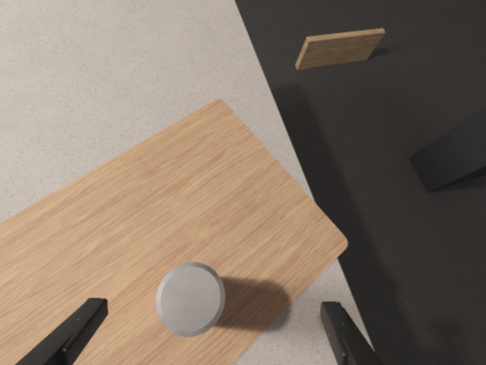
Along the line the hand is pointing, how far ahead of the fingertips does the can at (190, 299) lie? 11.0 cm.
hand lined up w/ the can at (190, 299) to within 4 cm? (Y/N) N.
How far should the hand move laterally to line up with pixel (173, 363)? Left by 6.7 cm.
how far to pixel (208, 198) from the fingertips 29.5 cm.
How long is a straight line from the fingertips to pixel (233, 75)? 43.3 cm.
